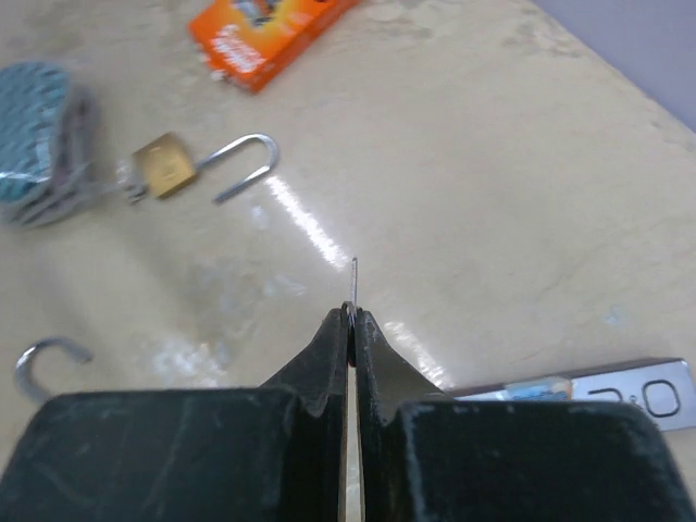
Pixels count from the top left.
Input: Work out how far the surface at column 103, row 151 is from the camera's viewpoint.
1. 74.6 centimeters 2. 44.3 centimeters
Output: 2. 44.3 centimeters
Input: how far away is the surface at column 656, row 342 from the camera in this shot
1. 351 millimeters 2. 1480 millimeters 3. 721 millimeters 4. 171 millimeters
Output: 1. 351 millimeters
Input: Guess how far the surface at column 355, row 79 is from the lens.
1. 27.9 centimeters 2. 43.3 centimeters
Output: 2. 43.3 centimeters
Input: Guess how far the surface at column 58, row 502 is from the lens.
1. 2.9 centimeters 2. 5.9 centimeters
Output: 1. 2.9 centimeters
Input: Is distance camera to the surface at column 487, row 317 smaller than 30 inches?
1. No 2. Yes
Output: 2. Yes
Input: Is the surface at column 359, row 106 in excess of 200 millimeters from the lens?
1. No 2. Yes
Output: 2. Yes
